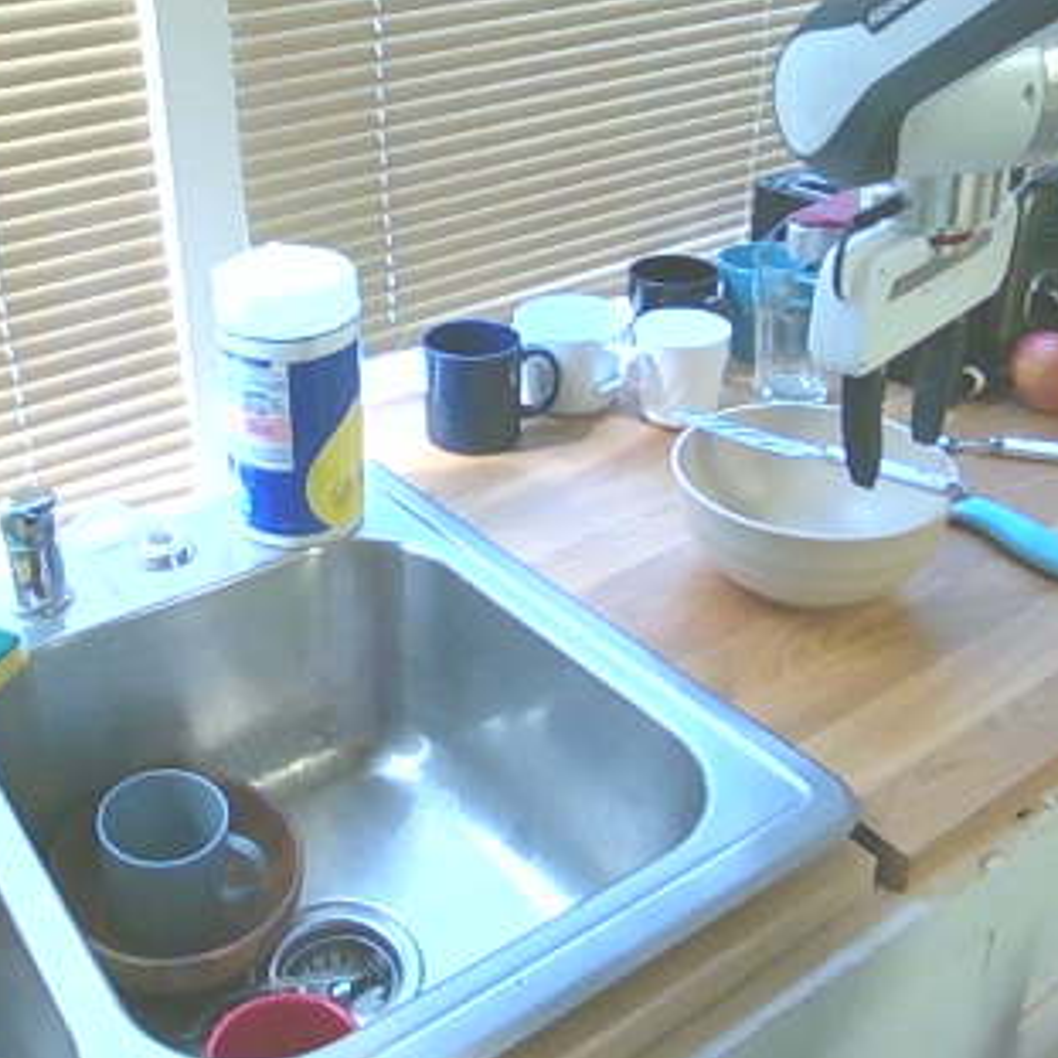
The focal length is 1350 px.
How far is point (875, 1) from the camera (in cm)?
64.0
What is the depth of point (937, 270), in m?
0.841
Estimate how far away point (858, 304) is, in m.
0.782
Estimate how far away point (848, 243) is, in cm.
78.2
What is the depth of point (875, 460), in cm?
85.9
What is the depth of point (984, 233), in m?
0.876
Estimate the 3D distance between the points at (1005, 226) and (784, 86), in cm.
27.2
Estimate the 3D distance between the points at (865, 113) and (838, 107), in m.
0.017
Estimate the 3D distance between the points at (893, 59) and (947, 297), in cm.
27.5
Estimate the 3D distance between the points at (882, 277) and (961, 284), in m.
0.110
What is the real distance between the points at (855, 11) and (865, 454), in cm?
31.8
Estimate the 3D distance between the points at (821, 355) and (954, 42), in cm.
25.5
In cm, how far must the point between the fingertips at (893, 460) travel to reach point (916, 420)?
4.3
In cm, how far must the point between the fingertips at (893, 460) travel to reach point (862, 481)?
4.7
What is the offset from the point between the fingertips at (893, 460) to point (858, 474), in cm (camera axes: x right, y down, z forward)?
-3.5, 0.6, -3.3
